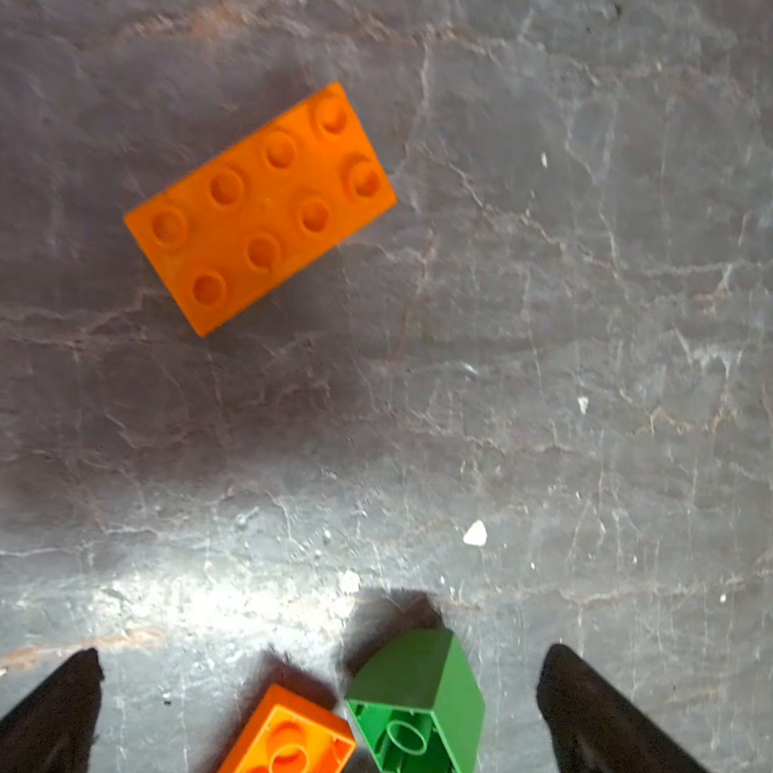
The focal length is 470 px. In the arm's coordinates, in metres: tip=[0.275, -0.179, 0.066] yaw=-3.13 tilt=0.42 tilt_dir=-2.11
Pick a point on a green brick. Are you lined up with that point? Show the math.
Green brick: pixel (415, 694)
Going straight down, the gripper lands at: (274, 557)
Offset right in the picture: about 0.040 m
Offset up in the picture: about -0.034 m
Picture right, in the arm's axes = (cos(yaw), sin(yaw)) = (cos(-3.13), sin(-3.13)) = (-1.000, -0.012)
Picture up, in the arm's axes = (-sin(yaw), cos(yaw)) = (0.012, -1.000)
Move = offset right * picture right + offset up * picture up = 0.040 * (-1.000, -0.012) + (-0.034) * (0.012, -1.000) = (-0.040, 0.034) m
New position = tip + move = (0.275, -0.179) + (-0.040, 0.034) = (0.235, -0.145) m
Distance to move = sqrt((-0.040)^2 + 0.034^2) = 0.052 m
Lined up (within 0.02 m)? 0.052 >= 0.02, so no
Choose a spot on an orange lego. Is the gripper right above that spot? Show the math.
Orange lego: pixel (254, 216)
Going straight down, the gripper lands at: (274, 557)
Offset right in the picture: about -0.007 m
Offset up in the picture: about 0.094 m
Picture right, in the arm's axes = (cos(yaw), sin(yaw)) = (cos(-3.13), sin(-3.13)) = (-1.000, -0.012)
Picture up, in the arm's axes = (-sin(yaw), cos(yaw)) = (0.012, -1.000)
Move = offset right * picture right + offset up * picture up = -0.007 * (-1.000, -0.012) + 0.094 * (0.012, -1.000) = (0.008, -0.094) m
New position = tip + move = (0.275, -0.179) + (0.008, -0.094) = (0.283, -0.273) m
Distance to move = sqrt(0.008^2 + (-0.094)^2) = 0.094 m
Lined up (within 0.02 m)? 0.094 >= 0.02, so no
